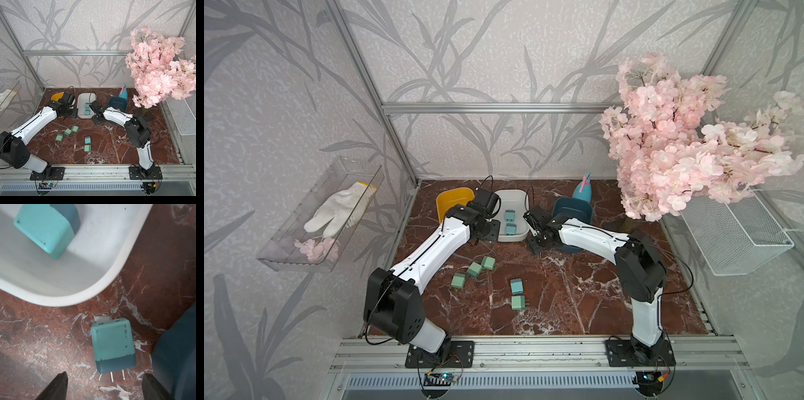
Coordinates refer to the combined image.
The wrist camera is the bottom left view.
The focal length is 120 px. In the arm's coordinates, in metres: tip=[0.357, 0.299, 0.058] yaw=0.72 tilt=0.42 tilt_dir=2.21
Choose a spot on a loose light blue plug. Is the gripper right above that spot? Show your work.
Loose light blue plug: at (113, 347)
Going straight down, the gripper lands at: (103, 364)
Gap right in the picture ~ 0.010 m
Gap up in the picture ~ 0.016 m
Picture right, in the arm's axes = (cos(yaw), sin(yaw)) = (cos(0.72), sin(0.72)) = (0.752, 0.659)
Picture up, in the arm's axes = (-sin(yaw), cos(yaw)) = (-0.659, 0.752)
Move = gap right * picture right + gap up * picture up = 0.010 * (0.752, 0.659) + 0.016 * (-0.659, 0.752) = (-0.003, 0.019) m
New position = tip + move = (0.357, 0.299) + (-0.003, 0.019) = (0.354, 0.318) m
Length of the move = sqrt((-0.003)**2 + 0.019**2) = 0.019 m
Lined up (within 0.02 m)? 0.019 < 0.02, so yes
